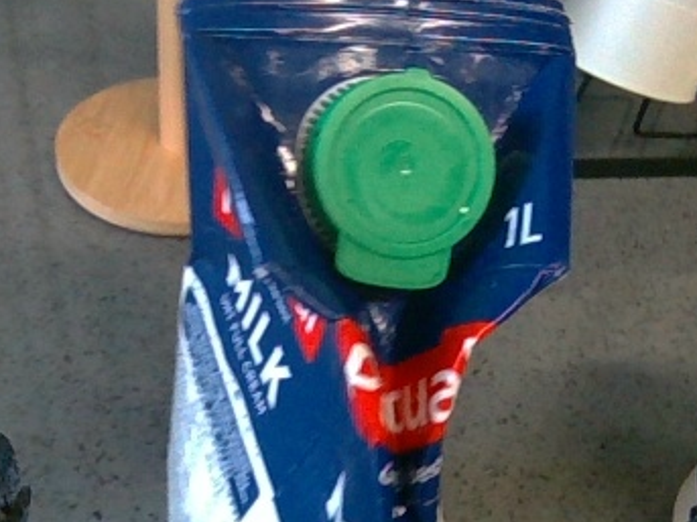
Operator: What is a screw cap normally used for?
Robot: It closes a container and can be opened to pour out the contents.
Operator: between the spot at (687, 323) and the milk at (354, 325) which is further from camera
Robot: spot at (687, 323)
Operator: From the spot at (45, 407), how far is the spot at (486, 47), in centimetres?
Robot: 23.2
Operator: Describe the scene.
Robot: A dark blue carton with red and white printing fills the middle of the view, topped with a green cap. Behind it is a grey speckled surface with a round wooden base and post on the left. Part of a white object and some black bars show at the upper right.
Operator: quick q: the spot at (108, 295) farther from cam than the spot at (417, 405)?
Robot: yes
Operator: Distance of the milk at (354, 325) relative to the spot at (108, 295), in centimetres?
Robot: 25.1
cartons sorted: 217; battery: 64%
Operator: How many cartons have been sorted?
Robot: 217 cartons
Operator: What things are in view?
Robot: A milk carton, a round wooden base with a post, a white object and black bars.
